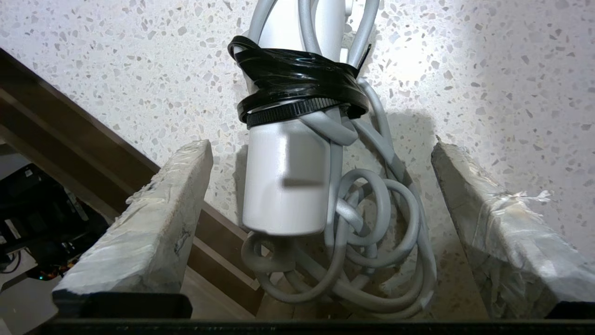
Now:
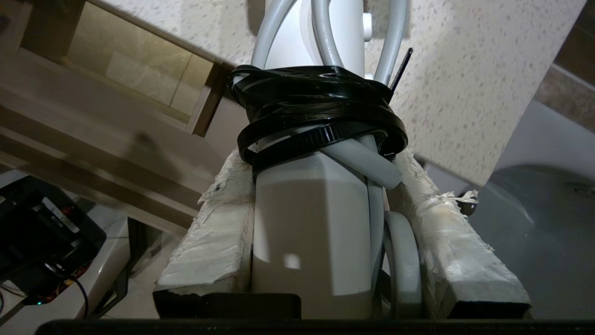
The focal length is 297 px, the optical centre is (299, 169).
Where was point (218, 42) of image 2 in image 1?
[154, 157]
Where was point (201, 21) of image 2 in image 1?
[136, 125]
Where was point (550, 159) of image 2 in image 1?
out of view
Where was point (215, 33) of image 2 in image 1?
[152, 145]
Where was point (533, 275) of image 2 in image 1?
out of view
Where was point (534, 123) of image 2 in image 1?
out of view
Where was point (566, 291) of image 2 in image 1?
out of view
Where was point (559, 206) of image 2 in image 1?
out of view
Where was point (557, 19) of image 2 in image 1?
out of view
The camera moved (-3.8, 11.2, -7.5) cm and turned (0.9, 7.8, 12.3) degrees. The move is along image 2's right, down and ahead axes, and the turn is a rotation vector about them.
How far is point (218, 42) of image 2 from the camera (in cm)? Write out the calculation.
Same point in image 1: (154, 157)
Lens distortion: small
Corrected for the turn = (154, 157) rotated by (-0.9, -7.8, -12.3) degrees = (102, 199)
Disparity in y = 199 - 42 = 157 px
Pixels from centre = 199 - 169 = 30 px
Depth = (focal length × move down - pixels from centre × move ahead) / disparity = (297 × 11.2 - 30 × (-7.5)) / 157 = (3326.4 - (-225)) / 157 = 3551.4 / 157 = 22.6 cm
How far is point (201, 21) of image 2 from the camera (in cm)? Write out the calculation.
Same point in image 1: (136, 125)
Lens distortion: small
Corrected for the turn = (136, 125) rotated by (-0.9, -7.8, -12.3) degrees = (73, 169)
Disparity in y = 169 - 21 = 148 px
Pixels from centre = 169 - 169 = 0 px
Depth = (focal length × move down - pixels from centre × move ahead) / disparity = (297 × 11.2 - 0 × (-7.5)) / 148 = (3326.4 - 0) / 148 = 3326.4 / 148 = 22.5 cm
